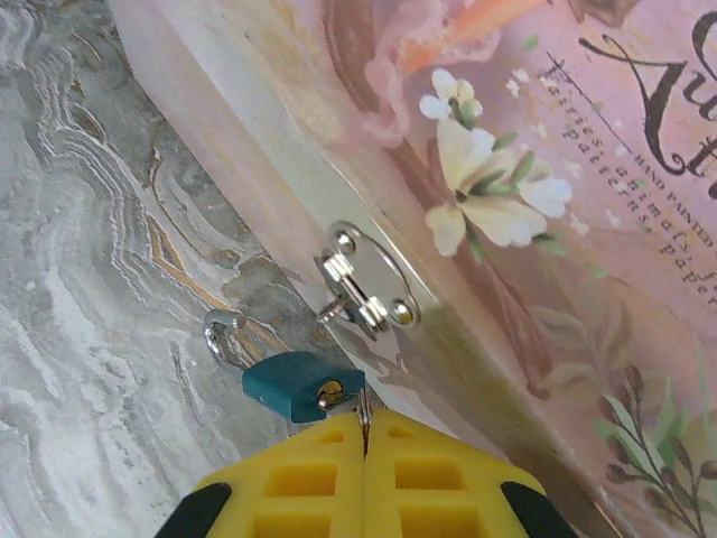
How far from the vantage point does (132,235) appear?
0.466 ft

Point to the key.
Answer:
(363, 406)

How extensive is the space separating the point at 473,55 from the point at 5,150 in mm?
146

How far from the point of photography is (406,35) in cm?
8.3

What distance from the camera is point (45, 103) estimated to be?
0.14m

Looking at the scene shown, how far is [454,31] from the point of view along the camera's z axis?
0.09 meters

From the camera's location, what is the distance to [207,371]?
5.41 inches

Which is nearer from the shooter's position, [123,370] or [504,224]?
[504,224]

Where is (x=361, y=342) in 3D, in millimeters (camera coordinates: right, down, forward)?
(0, 20, 122)

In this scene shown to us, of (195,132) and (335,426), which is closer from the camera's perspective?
(335,426)

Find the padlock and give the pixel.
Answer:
[294, 385]

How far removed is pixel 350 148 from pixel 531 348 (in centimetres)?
4.5

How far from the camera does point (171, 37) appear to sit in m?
0.10

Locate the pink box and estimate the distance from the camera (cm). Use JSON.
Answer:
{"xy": [538, 168], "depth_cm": 8.3}

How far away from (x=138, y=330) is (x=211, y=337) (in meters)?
0.02

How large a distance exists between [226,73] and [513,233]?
0.06 metres

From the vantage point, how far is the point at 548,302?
7.6 cm

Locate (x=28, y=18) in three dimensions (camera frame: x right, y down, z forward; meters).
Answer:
(-0.115, -0.087, 0.151)

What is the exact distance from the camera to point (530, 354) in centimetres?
7.2
